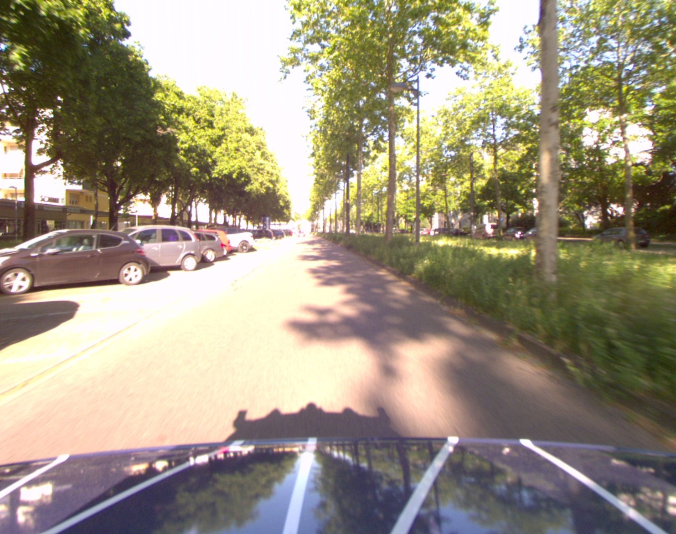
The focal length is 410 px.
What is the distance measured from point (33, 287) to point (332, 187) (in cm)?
6087

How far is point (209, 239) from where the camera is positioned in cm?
1864

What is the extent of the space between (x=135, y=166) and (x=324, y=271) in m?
11.4

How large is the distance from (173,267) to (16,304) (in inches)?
224

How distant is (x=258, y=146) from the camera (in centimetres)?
5447

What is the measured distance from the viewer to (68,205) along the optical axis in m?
39.4

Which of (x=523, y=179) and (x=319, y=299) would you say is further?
(x=523, y=179)

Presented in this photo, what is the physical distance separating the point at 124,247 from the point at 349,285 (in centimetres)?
608

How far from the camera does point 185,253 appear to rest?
14164 millimetres

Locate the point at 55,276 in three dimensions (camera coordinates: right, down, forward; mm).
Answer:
(-6606, 209, 9316)

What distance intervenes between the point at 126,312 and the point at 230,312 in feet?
6.88

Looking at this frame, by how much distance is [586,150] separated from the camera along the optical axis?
39.5 metres

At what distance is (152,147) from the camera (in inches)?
719

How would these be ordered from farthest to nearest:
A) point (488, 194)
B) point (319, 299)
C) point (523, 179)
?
point (488, 194), point (523, 179), point (319, 299)

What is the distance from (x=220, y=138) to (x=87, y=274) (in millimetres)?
29132

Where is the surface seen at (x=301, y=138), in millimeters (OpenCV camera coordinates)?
(-2981, -10106, 31603)

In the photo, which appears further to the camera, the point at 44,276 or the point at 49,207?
the point at 49,207

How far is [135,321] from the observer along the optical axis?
24.5 feet

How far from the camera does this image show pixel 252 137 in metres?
51.6

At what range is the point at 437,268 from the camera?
32.2ft

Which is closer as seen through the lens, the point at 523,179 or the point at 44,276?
the point at 44,276

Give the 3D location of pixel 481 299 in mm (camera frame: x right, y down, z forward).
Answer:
(2283, 496, 6923)

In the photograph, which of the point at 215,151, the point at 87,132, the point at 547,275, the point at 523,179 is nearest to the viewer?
the point at 547,275
